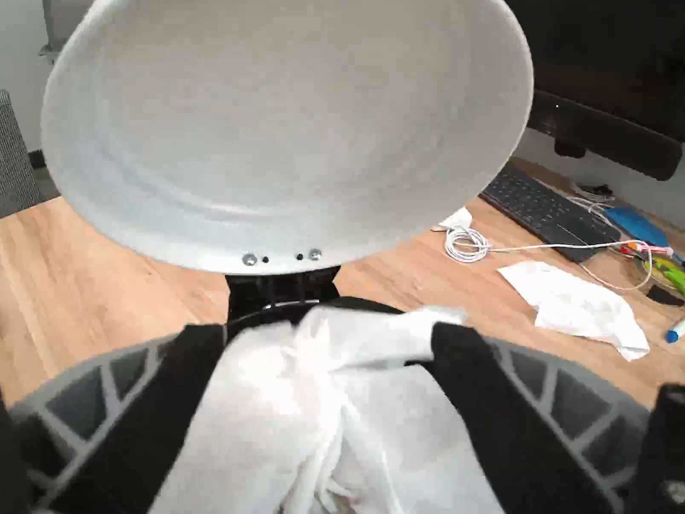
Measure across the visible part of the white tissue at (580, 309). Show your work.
Real span ~ 19.1 cm
Endpoints: (509, 282), (644, 335)
Span in pixels = sqrt((644 - 509)**2 + (335 - 282)**2) = 145 px
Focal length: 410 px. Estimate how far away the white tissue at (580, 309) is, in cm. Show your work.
Distance from the camera = focal length * real span / span in pixels = 410 * 19.1 / 145 = 54.0 cm
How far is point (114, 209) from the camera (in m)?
0.165
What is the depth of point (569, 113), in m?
0.748
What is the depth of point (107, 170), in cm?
15.9
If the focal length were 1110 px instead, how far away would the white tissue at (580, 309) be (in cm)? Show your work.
Distance from the camera = focal length * real span / span in pixels = 1110 * 19.1 / 145 = 146.2 cm
